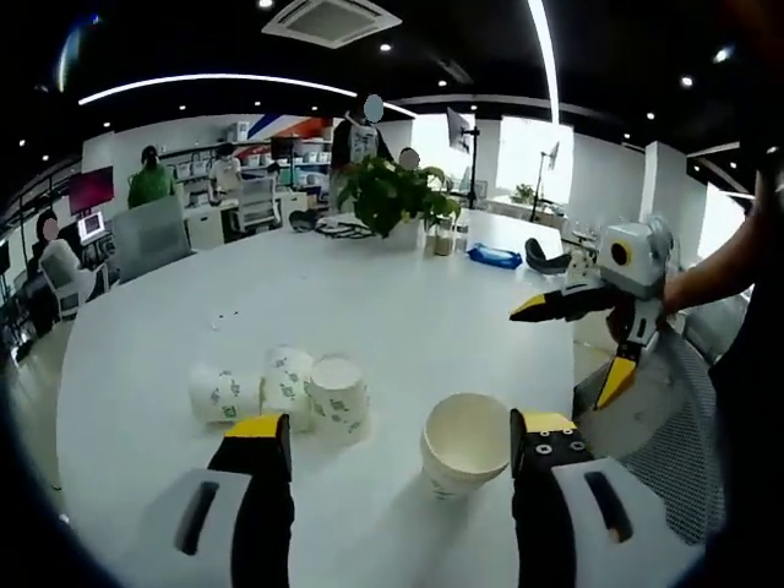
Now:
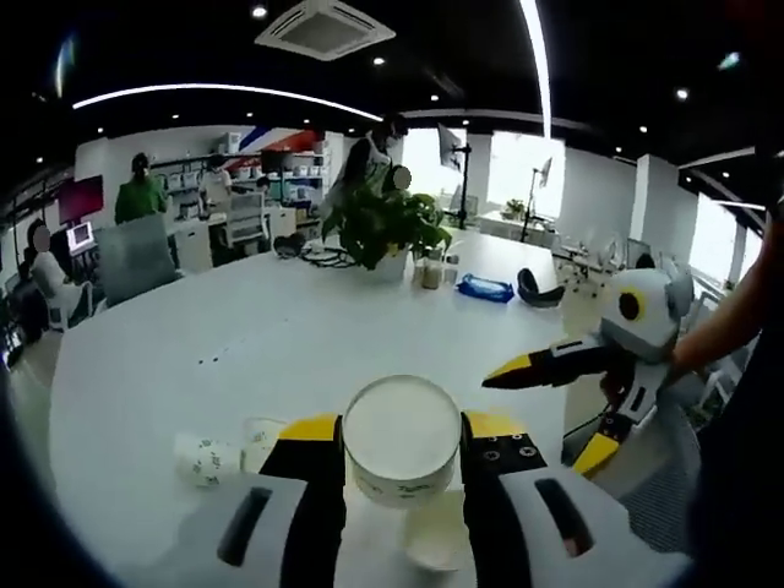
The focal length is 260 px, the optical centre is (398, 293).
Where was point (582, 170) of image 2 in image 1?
[591, 156]
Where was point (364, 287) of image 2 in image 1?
[378, 254]
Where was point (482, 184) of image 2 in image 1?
[491, 169]
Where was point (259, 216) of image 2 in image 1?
[270, 200]
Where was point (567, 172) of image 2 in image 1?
[576, 157]
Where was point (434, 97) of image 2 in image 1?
[442, 82]
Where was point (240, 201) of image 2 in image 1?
[251, 186]
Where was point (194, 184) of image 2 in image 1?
[203, 172]
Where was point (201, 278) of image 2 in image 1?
[215, 252]
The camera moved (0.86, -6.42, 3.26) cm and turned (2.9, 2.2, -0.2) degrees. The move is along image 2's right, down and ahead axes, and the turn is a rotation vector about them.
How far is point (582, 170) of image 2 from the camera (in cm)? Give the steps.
Same point in image 1: (591, 156)
Lens distortion: too large to triangulate
Depth ≈ 397.8 cm
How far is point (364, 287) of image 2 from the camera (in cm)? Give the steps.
Same point in image 1: (378, 254)
Lens distortion: small
Without the rotation = (378, 254) rotated by (-2.9, -2.2, 0.2) degrees = (368, 267)
Disparity in y = 267 - 287 = -20 px
Pixels from centre = 267 - 293 = -26 px
Depth = (focal length * move down - pixels from centre * move ahead) / disparity = (260 * (-6.42) - (-26) * 3.26) / (-20) = (-1669.2 - (-84.76)) / (-20) = -1584.44 / (-20) = 79.2 cm
